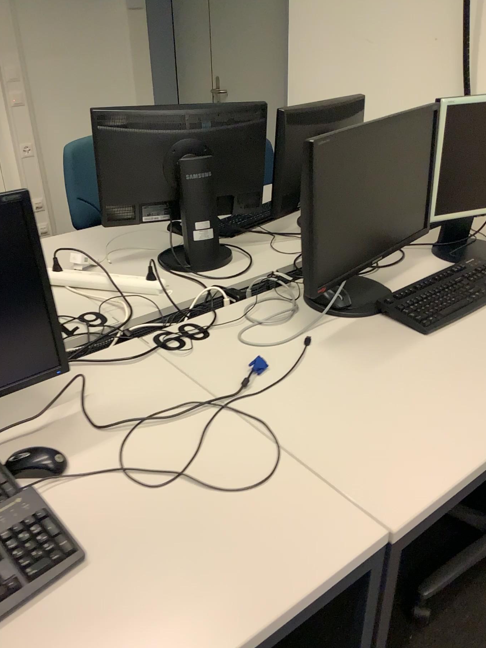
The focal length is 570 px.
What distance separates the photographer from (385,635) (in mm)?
1227

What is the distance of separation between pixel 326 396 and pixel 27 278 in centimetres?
64

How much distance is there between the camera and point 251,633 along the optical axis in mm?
752

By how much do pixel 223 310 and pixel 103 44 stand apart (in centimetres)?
314

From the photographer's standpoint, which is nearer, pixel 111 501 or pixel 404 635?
pixel 111 501

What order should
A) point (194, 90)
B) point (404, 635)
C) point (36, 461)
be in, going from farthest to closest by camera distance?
1. point (194, 90)
2. point (404, 635)
3. point (36, 461)

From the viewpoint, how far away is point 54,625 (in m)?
0.76

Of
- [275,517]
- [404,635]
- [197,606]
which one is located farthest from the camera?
[404,635]

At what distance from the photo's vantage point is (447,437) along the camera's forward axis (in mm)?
1080

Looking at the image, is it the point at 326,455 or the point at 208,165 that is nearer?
the point at 326,455

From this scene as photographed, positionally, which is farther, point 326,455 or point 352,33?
point 352,33

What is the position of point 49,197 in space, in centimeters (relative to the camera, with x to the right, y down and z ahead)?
(-136, -89, 400)

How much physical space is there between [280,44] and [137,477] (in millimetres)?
2721

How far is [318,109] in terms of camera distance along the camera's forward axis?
6.69 feet

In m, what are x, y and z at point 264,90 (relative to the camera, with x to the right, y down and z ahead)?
(0.12, -1.36, 3.31)

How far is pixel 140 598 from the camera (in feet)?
2.59

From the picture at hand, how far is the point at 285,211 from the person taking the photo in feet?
6.85

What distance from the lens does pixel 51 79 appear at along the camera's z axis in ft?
12.4

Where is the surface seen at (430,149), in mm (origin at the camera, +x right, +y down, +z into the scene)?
(517, -480, 1573)

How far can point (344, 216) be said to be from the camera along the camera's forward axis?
4.55ft

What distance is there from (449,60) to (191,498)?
6.71 feet

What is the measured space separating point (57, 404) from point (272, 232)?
1156 mm

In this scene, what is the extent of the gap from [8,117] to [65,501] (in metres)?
3.46
